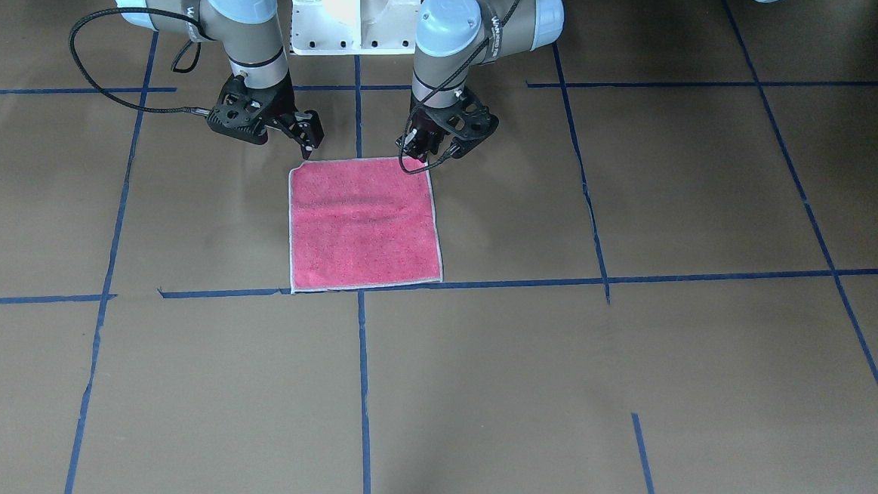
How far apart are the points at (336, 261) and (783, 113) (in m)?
0.909
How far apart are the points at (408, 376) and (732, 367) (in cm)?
50.4
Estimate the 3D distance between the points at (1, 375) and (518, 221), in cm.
82.5
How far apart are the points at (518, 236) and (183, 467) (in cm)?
61.4
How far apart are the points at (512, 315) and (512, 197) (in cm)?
21.3
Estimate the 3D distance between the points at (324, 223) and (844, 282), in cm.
88.2
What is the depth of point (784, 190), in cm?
94.6
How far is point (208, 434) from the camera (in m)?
0.740
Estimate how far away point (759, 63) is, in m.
1.068
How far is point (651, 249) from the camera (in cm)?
88.3
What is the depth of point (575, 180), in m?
0.933
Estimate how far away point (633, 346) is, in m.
0.813
